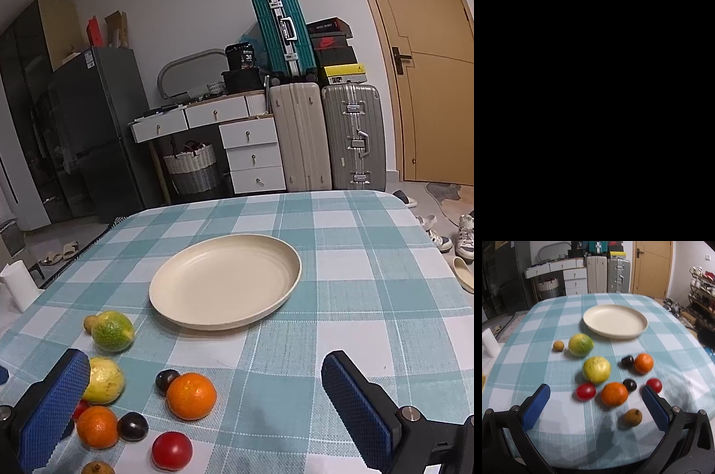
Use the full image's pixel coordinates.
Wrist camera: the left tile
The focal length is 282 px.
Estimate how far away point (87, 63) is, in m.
1.684
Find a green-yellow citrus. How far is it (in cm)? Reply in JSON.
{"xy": [113, 332], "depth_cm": 33.4}
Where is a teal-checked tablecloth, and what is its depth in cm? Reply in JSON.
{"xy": [353, 289], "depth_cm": 35.7}
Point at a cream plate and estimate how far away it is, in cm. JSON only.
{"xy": [223, 280], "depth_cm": 43.3}
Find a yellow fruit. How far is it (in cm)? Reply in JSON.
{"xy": [105, 379], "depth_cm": 26.6}
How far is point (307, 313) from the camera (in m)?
0.341
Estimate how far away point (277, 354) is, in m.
0.298
